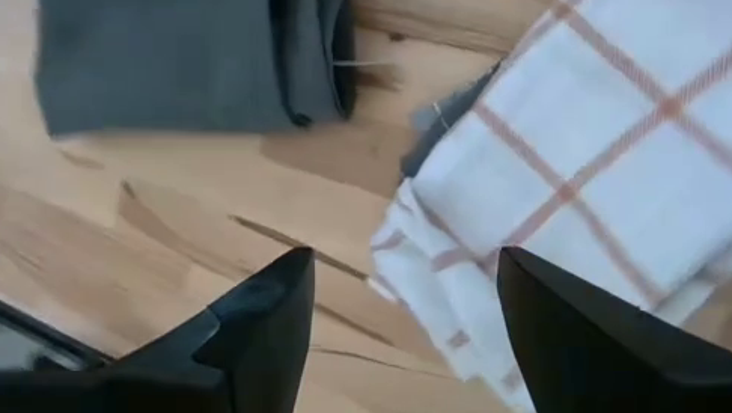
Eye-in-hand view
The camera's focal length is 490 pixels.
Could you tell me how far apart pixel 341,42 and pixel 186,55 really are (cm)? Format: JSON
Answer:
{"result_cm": 9.7}
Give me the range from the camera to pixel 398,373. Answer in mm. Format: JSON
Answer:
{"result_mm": 312}
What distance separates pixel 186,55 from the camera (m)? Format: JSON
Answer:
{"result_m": 0.301}
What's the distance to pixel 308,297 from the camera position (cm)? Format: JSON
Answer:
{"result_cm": 9.6}
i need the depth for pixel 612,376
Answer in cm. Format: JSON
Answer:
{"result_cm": 7.0}
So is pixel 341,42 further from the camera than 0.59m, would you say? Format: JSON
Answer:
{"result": false}
